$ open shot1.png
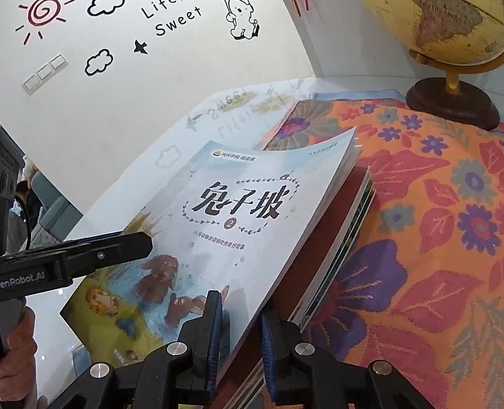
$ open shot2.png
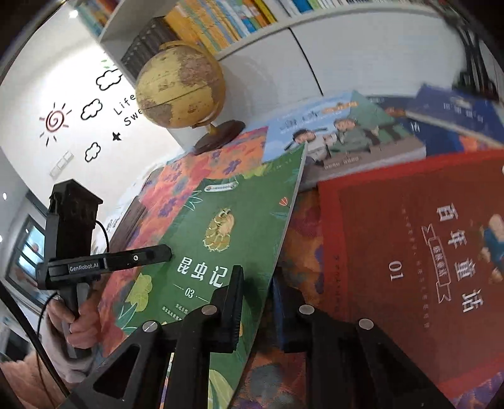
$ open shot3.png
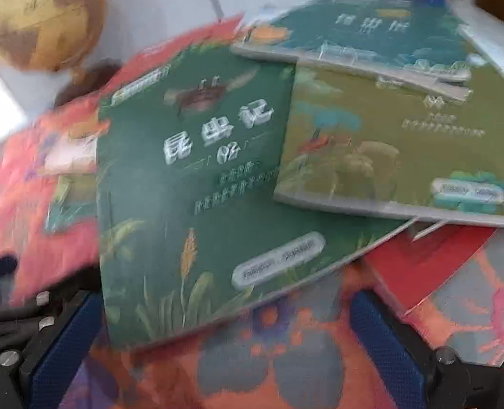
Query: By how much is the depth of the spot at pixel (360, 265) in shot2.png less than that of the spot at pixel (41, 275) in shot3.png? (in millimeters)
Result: 65 millimetres
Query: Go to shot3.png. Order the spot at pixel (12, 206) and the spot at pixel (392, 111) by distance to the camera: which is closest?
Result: the spot at pixel (392, 111)
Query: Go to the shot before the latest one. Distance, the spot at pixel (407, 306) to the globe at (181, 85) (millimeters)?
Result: about 392 millimetres
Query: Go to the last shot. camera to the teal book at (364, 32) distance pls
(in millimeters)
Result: about 200 millimetres
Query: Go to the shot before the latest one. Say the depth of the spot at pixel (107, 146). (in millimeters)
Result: about 1216 millimetres
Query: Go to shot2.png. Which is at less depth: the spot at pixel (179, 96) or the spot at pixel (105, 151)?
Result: the spot at pixel (179, 96)
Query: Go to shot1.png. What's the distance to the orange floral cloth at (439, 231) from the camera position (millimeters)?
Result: about 139 millimetres
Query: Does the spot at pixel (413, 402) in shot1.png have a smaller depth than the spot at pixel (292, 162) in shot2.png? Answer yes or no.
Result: yes
